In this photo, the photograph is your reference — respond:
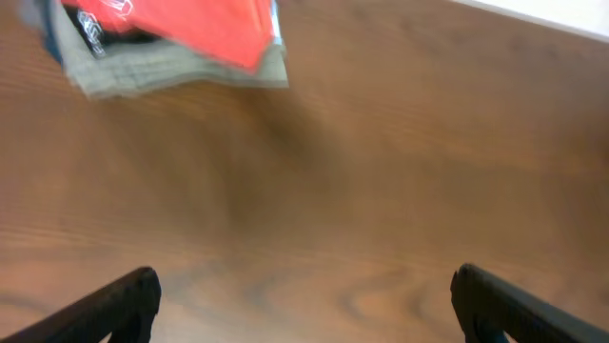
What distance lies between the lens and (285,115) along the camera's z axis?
1.451ft

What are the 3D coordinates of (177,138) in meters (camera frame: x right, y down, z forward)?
(-0.166, -0.043, 0.396)

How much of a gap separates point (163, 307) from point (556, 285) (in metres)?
0.542

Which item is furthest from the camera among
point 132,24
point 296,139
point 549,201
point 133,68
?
point 549,201

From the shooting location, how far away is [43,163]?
0.352m

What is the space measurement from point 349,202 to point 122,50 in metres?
0.334

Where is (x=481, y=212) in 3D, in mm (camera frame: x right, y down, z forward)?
(264, 62, 465)

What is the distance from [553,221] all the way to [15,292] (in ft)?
2.347

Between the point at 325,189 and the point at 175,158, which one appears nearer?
the point at 175,158

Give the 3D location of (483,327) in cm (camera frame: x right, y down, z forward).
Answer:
(4.8, 4.2, 8.3)

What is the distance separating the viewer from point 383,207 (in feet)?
1.418

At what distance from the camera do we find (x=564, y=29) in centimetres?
66.1

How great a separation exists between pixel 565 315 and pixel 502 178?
1.662 feet

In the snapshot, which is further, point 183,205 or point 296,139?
point 296,139

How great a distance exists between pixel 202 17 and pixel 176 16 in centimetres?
2.6

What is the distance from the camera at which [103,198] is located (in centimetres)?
35.5

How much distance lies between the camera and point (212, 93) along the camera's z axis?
42.7 centimetres

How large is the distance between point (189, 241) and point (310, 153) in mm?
192

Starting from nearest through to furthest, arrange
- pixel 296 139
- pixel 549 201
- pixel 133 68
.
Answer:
1. pixel 133 68
2. pixel 296 139
3. pixel 549 201

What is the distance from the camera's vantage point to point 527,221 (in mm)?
480

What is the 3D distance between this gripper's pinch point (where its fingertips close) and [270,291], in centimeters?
29.3

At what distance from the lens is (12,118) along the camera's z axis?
1.179 feet

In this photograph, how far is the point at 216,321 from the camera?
13.46 inches

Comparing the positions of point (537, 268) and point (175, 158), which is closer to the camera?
point (175, 158)

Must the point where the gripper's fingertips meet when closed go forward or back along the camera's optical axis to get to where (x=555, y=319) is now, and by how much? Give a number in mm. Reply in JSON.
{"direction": "back", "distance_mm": 34}

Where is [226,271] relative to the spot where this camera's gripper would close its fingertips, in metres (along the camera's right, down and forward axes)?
(-0.093, 0.082, 0.266)

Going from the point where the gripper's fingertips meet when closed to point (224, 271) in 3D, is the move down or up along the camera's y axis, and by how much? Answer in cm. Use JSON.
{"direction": "down", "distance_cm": 8.2}
